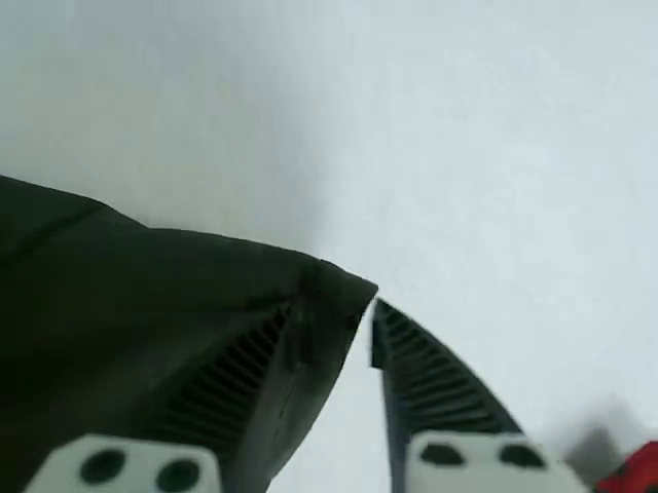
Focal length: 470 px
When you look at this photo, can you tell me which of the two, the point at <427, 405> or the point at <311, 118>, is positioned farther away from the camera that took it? The point at <311, 118>
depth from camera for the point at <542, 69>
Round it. 18 centimetres
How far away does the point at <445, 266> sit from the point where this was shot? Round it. 18 centimetres
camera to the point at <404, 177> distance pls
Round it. 18 centimetres
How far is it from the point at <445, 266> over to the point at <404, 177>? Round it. 4 centimetres
